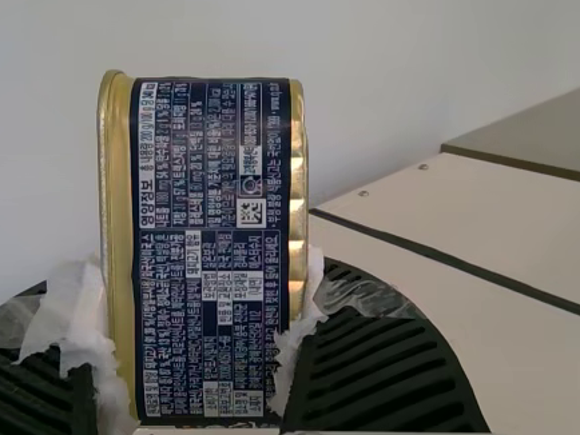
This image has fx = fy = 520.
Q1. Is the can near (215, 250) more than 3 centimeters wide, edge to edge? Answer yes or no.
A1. yes

